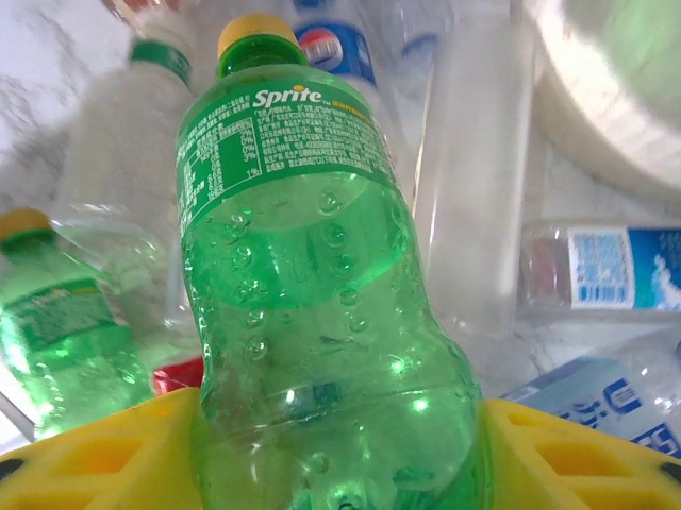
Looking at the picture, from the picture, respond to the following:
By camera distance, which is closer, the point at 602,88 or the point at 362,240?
the point at 362,240

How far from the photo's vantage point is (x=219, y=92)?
103mm

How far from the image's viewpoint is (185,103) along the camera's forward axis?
253mm

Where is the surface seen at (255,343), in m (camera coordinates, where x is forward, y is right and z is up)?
(0.080, -0.016, -0.016)

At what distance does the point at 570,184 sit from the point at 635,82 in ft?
0.278

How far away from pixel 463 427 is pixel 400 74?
0.867ft

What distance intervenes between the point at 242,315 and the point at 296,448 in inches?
1.06

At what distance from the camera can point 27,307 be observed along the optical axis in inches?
8.45

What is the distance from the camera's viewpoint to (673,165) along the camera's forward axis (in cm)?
21.8

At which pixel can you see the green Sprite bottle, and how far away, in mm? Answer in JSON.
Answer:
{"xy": [319, 319], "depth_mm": 80}

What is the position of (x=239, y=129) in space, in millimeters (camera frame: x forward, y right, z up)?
(94, -23, 29)

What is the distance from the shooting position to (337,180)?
9.0 cm

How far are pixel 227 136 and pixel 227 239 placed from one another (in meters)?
0.025

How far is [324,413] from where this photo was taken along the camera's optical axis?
0.238 ft

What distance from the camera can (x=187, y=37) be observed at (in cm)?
27.8

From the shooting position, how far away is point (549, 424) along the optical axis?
76 millimetres

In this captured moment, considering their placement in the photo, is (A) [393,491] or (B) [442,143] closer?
(A) [393,491]

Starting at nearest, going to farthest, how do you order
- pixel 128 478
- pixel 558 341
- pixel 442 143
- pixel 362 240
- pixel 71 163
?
pixel 128 478 < pixel 362 240 < pixel 71 163 < pixel 558 341 < pixel 442 143
